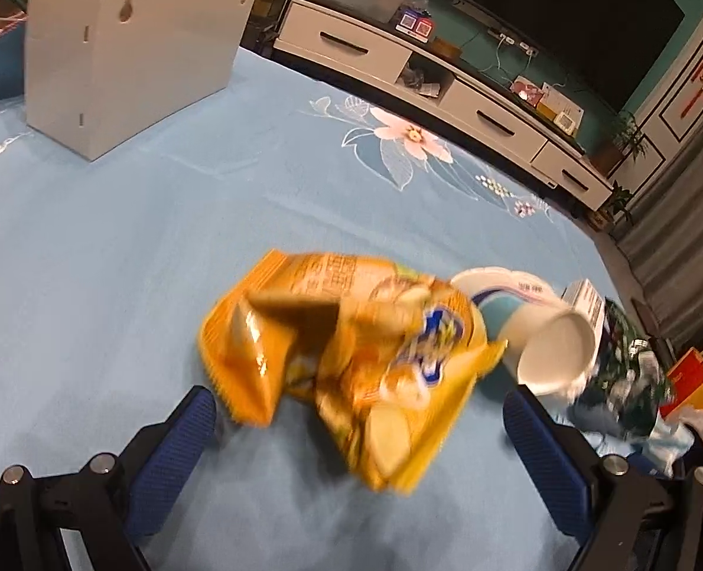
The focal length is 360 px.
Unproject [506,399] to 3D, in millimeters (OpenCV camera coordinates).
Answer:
(50, 37, 106)

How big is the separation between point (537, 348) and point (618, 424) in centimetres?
10.3

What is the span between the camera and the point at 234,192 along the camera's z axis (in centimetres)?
22.4

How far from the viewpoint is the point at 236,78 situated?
0.328 m

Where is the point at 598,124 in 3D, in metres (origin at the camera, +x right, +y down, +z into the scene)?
(1.537, -1.012, 1.723)

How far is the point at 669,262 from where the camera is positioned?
1.731m

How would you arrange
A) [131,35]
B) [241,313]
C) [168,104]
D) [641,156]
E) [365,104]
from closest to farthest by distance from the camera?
[241,313] → [131,35] → [168,104] → [365,104] → [641,156]

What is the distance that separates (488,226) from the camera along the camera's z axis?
342 mm

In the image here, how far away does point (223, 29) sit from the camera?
0.777 ft

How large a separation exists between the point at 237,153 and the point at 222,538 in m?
0.245

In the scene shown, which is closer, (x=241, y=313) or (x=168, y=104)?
(x=241, y=313)

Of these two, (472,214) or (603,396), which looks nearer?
(603,396)

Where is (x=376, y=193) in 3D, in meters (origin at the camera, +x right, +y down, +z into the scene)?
(0.020, -0.075, 0.291)

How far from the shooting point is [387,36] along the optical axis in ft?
4.426

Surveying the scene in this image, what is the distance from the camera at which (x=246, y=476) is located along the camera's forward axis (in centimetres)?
12.7

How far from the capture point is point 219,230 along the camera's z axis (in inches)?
7.85

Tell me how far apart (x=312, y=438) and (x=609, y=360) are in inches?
11.00

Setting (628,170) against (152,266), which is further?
(628,170)

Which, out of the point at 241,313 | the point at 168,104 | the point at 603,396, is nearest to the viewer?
the point at 241,313

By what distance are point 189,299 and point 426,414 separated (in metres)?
0.121

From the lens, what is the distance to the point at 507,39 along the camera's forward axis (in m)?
1.477

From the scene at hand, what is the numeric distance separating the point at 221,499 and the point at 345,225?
18.8cm

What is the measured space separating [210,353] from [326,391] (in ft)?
0.136
